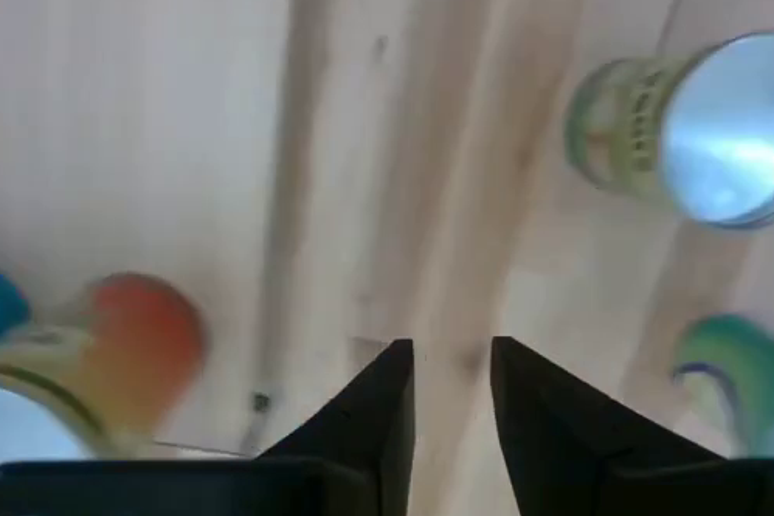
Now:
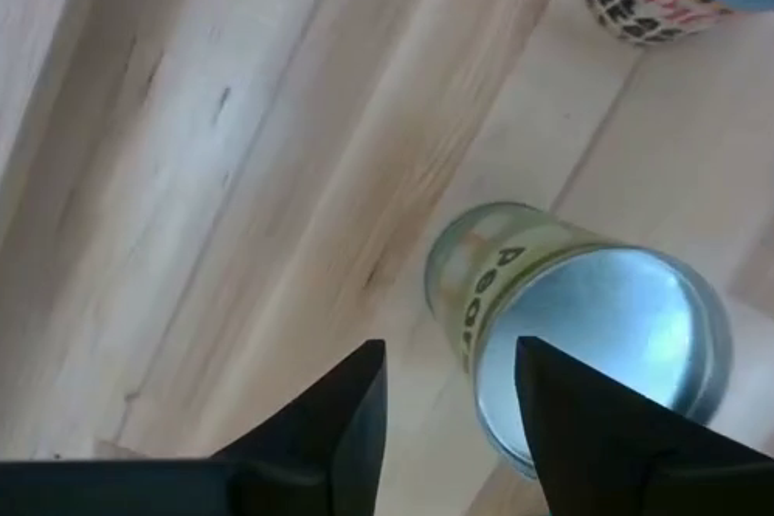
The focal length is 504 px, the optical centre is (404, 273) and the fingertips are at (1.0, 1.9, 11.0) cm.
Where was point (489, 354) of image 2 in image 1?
[673, 143]
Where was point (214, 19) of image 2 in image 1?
out of view
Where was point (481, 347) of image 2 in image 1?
[661, 143]
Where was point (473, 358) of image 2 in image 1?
[654, 156]
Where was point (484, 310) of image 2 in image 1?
[651, 118]
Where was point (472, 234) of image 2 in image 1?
[607, 85]
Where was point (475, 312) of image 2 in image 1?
[642, 124]
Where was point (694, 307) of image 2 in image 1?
out of view
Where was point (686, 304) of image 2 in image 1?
out of view
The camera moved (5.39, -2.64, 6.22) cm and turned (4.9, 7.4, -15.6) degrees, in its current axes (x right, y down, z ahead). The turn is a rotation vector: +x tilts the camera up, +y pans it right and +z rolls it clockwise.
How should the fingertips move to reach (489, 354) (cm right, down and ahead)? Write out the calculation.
In image 1: (673, 143)
Lens distortion: small
Corrected for the turn = (673, 143) rotated by (-4.9, -7.4, 15.6) degrees = (610, 257)
Parallax in x = 610 − 489 = 121 px
Pixels from centre = 610 − 404 = 206 px
Depth = (focal length × move right − pixels from centre × move ahead) ÷ parallax = (504 × 5.39 − 206 × 6.22) ÷ 121 = (2716.56 − 1281.32) ÷ 121 = 1435.24 ÷ 121 = 11.9 cm
Right of the camera = (x − centre x) × depth ÷ focal length = (489 − 404) × 11.9 ÷ 504 = 2.0 cm
Down from the camera = (y − centre y) × depth ÷ focal length = (354 − 273) × 11.9 ÷ 504 = 1.9 cm
From the fingertips = (right, down, depth) − fingertips = (2.0, 1.9, 11.9) − (1.0, 1.9, 11.0) = (1.0, 0.0, 0.9) cm
Between the fingers? maybe
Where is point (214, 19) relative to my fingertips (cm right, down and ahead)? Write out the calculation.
In image 1: out of view, so can't triangulate
Depth ≈ 18.6 cm
Right of the camera ≈ -7.1 cm
Down from the camera ≈ -9.5 cm
From the fingertips = (right, down, depth) − fingertips = (-7.1, -9.5, 18.6) − (1.0, 1.9, 11.0) = (-8.1, -11.4, 7.6) cm
Between the fingers? no
